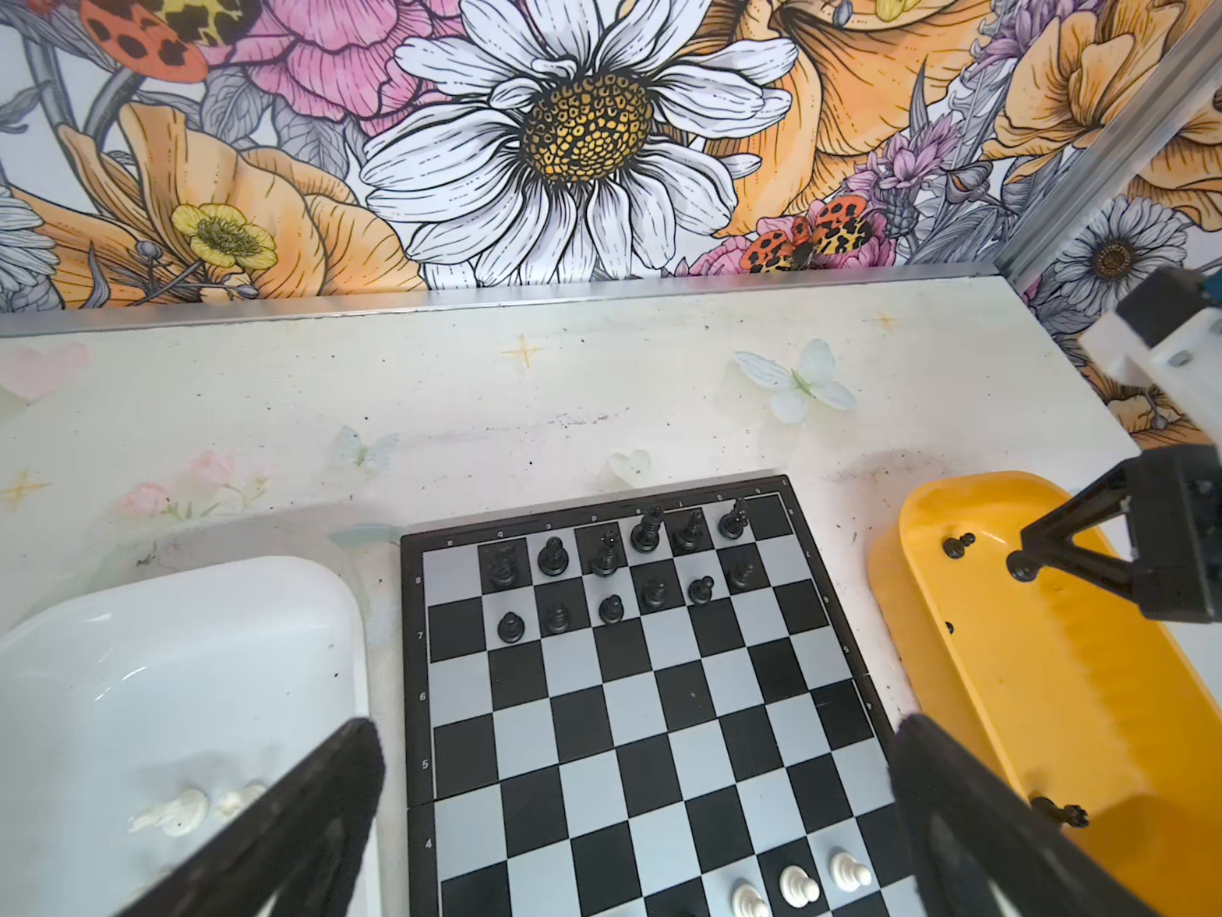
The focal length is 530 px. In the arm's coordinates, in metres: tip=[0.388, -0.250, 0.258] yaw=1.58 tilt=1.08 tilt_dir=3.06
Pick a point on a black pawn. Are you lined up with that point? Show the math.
Black pawn: pixel (510, 628)
Going straight down, the gripper lands at: (563, 814)
Error right in the picture ≈ -0.038 m
Error up in the picture ≈ 0.085 m
Picture right, in the arm's axes = (cos(yaw), sin(yaw)) = (cos(1.58), sin(1.58)) = (-0.009, 1.000)
Picture up, in the arm's axes = (-sin(yaw), cos(yaw)) = (-1.000, -0.009)
Move = error right * picture right + error up * picture up = -0.038 * (-0.009, 1.000) + 0.085 * (-1.000, -0.009) = (-0.085, -0.039) m
Target = tip + move = (0.388, -0.250) + (-0.085, -0.039) = (0.303, -0.289) m
Length of the move = sqrt((-0.085)^2 + (-0.039)^2) = 0.094 m
Lined up (within 0.02 m)? 0.094 >= 0.02, so no
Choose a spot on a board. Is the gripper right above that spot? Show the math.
Board: pixel (651, 758)
Going straight down, the gripper lands at: (563, 814)
Error right in the picture ≈ 0.047 m
Error up in the picture ≈ 0.025 m
Picture right, in the arm's axes = (cos(yaw), sin(yaw)) = (cos(1.58), sin(1.58)) = (-0.009, 1.000)
Picture up, in the arm's axes = (-sin(yaw), cos(yaw)) = (-1.000, -0.009)
Move = error right * picture right + error up * picture up = 0.047 * (-0.009, 1.000) + 0.025 * (-1.000, -0.009) = (-0.025, 0.047) m
Target = tip + move = (0.388, -0.250) + (-0.025, 0.047) = (0.363, -0.203) m
Length of the move = sqrt((-0.025)^2 + 0.047^2) = 0.053 m
Lined up (within 0.02 m)? 0.053 >= 0.02, so no
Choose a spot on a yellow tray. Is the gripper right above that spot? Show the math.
Yellow tray: pixel (1056, 684)
Going straight down, the gripper lands at: (563, 814)
Error right in the picture ≈ 0.347 m
Error up in the picture ≈ 0.071 m
Picture right, in the arm's axes = (cos(yaw), sin(yaw)) = (cos(1.58), sin(1.58)) = (-0.009, 1.000)
Picture up, in the arm's axes = (-sin(yaw), cos(yaw)) = (-1.000, -0.009)
Move = error right * picture right + error up * picture up = 0.347 * (-0.009, 1.000) + 0.071 * (-1.000, -0.009) = (-0.074, 0.346) m
Target = tip + move = (0.388, -0.250) + (-0.074, 0.346) = (0.314, 0.096) m
Length of the move = sqrt((-0.074)^2 + 0.346^2) = 0.354 m
Lined up (within 0.02 m)? 0.354 >= 0.02, so no
